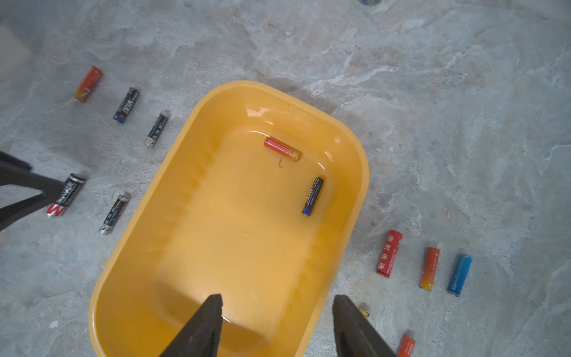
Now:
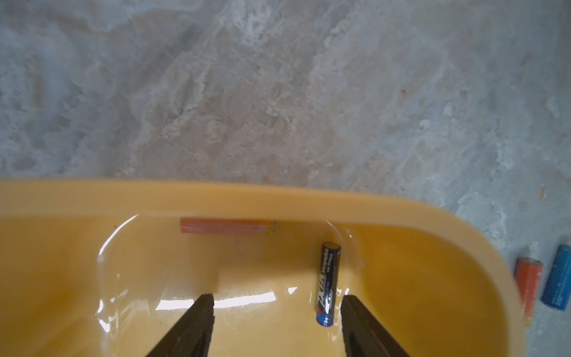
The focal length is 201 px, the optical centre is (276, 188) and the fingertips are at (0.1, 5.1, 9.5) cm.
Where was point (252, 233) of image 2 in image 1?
[289, 156]
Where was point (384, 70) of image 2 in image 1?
[363, 122]
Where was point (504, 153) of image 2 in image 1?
[421, 181]
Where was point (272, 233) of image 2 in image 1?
[296, 161]
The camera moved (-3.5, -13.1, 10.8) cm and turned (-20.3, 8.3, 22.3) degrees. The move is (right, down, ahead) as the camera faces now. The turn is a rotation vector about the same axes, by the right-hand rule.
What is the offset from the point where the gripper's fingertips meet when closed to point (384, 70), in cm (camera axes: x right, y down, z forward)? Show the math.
Same point in image 1: (363, 122)
Lens distortion: small
With the camera's turn undone = (363, 122) rotated by (20.3, -8.3, -22.3) degrees = (295, 5)
Shift in x = 295 − 384 = -89 px
Pixels from centre = 295 − 276 = 19 px
Depth = (focal length × move right − pixels from centre × move ahead) ÷ shift = (201 × (-3.5) − 19 × 10.8) ÷ (-89) = (-703.5 − 205.2) ÷ (-89) = -908.7 ÷ (-89) = 10.2 cm
Right of the camera ≈ 5.5 cm
Down from the camera ≈ -5.6 cm
From the fingertips = (right, down, depth) − fingertips = (5.5, -5.6, 10.2) − (0.1, 5.1, 9.5) = (5.4, -10.7, 0.7) cm
Between the fingers? no
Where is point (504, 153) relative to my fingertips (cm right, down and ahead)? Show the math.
Same point in image 1: (421, 181)
Lens distortion: small
With the camera's turn undone = (421, 181) rotated by (20.3, -8.3, -22.3) degrees = (368, 58)
Shift in x = 368 − 504 = -136 px
Pixels from centre = 368 − 276 = 92 px
Depth = (focal length × move right − pixels from centre × move ahead) ÷ shift = (201 × (-3.5) − 92 × 10.8) ÷ (-136) = (-703.5 − 993.6) ÷ (-136) = -1697.1 ÷ (-136) = 12.5 cm
Right of the camera = (x − centre x) × depth ÷ focal length = (504 − 276) × 12.5 ÷ 201 = 14.2 cm
Down from the camera = (y − centre y) × depth ÷ focal length = (153 − 188) × 12.5 ÷ 201 = -2.2 cm
From the fingertips = (right, down, depth) − fingertips = (14.2, -2.2, 12.5) − (0.1, 5.1, 9.5) = (14.1, -7.3, 3.0) cm
Between the fingers? no
